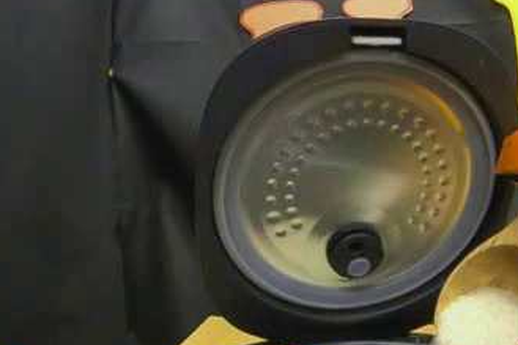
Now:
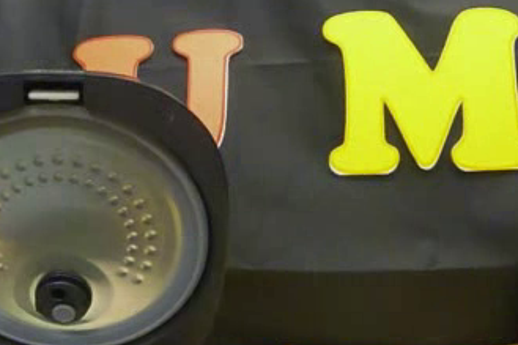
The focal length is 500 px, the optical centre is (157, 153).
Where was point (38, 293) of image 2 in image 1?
[332, 249]
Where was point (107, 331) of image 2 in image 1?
[386, 285]
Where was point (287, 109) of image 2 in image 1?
hidden
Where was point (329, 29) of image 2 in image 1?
out of view
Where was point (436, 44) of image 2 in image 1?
out of view
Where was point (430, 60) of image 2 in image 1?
out of view
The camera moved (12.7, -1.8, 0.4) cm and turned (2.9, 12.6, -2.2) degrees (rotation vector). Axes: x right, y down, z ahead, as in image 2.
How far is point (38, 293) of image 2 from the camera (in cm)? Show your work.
Match in image 1: (332, 249)
Lens distortion: too large to triangulate
Depth by eye ≈ 33.2 cm
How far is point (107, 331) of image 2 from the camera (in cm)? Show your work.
Match in image 1: (386, 285)
Lens distortion: too large to triangulate
Depth by eye ≈ 34.7 cm
